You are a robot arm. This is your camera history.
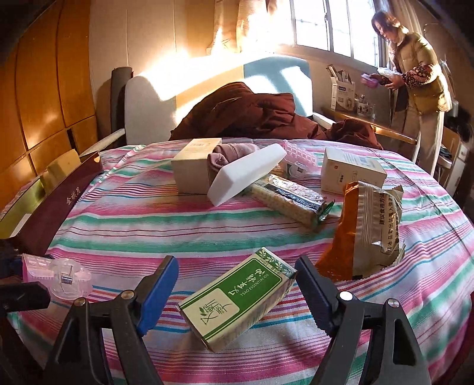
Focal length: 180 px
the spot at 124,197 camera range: 24 centimeters
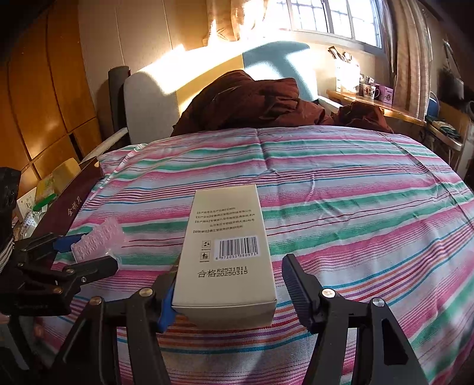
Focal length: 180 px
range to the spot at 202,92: 45 centimeters
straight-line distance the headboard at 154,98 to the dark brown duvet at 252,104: 80 centimeters
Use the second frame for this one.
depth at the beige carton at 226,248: 10 centimeters
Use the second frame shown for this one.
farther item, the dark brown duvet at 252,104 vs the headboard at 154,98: the headboard
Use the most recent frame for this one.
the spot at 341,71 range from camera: 76 centimeters
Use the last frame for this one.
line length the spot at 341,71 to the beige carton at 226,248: 130 centimeters
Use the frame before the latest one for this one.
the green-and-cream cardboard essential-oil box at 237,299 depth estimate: 9 centimeters
